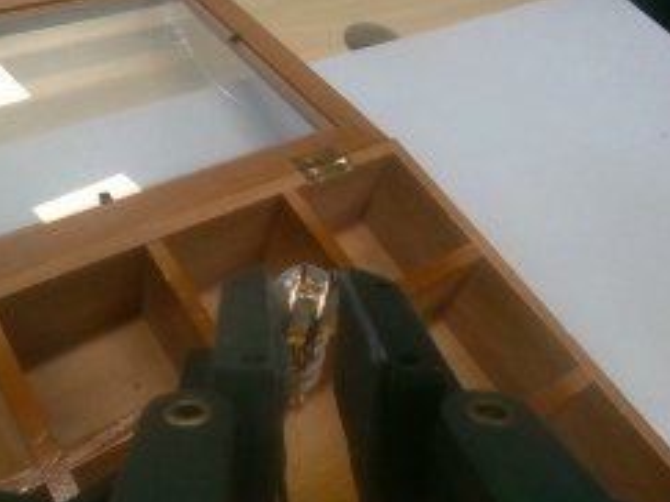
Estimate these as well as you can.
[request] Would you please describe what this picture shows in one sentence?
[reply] A dark two-fingered gripper holds a small shiny item above an open, divided wooden box with a hinged transparent lid.
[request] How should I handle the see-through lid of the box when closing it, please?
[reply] Lower it gently by its frame.
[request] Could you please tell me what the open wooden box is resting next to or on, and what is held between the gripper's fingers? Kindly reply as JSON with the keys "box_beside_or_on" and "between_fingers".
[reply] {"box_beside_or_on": "a pale, flat surface", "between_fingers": "a small, shiny metallic and clear-looking item"}
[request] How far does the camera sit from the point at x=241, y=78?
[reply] 13.5 in
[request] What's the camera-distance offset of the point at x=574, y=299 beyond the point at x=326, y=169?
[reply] 2.9 in
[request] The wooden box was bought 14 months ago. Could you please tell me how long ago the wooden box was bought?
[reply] 14 months ago
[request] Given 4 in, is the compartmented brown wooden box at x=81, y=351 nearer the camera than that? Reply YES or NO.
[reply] NO
